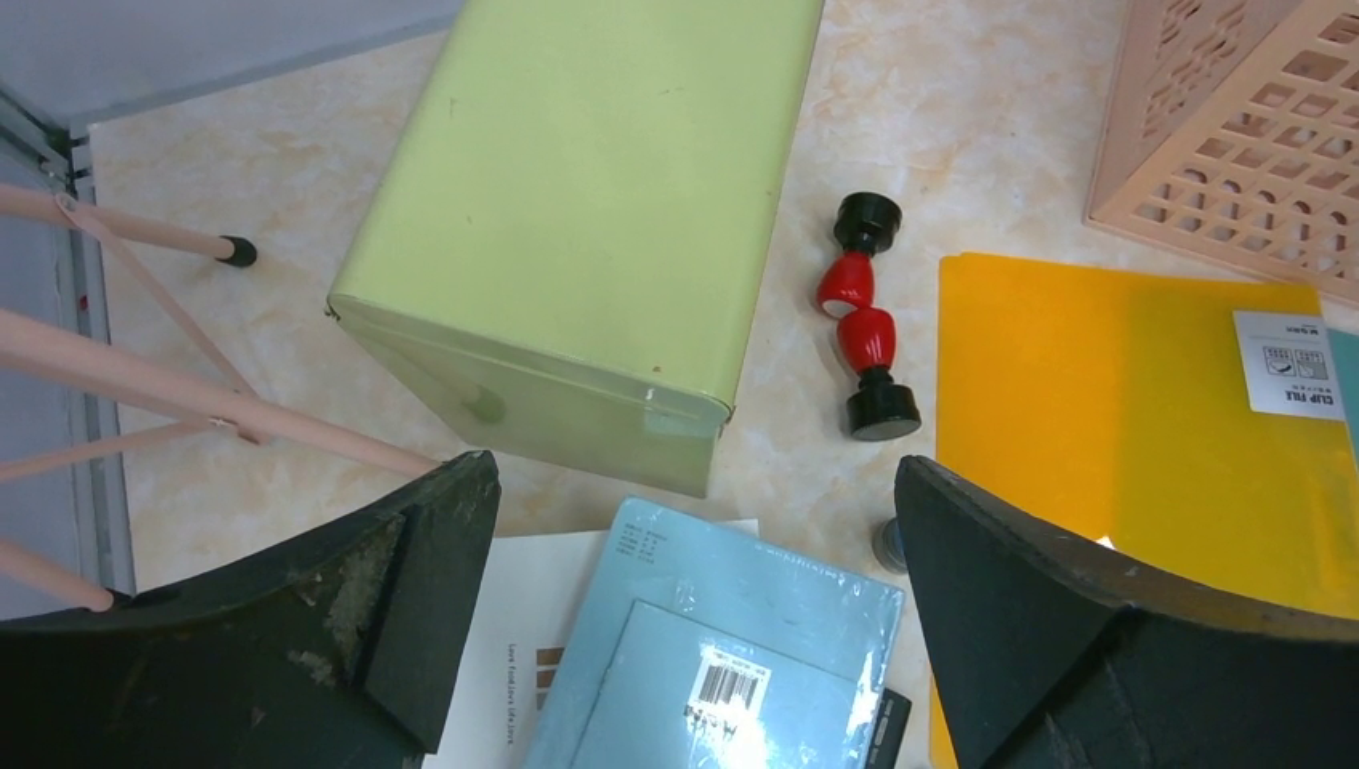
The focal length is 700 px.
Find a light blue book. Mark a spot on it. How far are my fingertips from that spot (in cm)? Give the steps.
Where the fingertips would meet: pixel (690, 474), depth ≈ 14.9 cm
Light blue book: pixel (723, 668), depth ≈ 32.6 cm
Forward = object depth - fingertip depth = 32.6 - 14.9 = 17.7 cm
Right of the fingertips ≈ 1.5 cm
Down from the fingertips ≈ 11.5 cm
Straight-line distance = √(forward² + right² + down²) = √(17.7² + 1.5² + 11.5²) = 21.2 cm
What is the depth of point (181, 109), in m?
0.51
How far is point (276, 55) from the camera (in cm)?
52.8
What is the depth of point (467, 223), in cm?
24.7
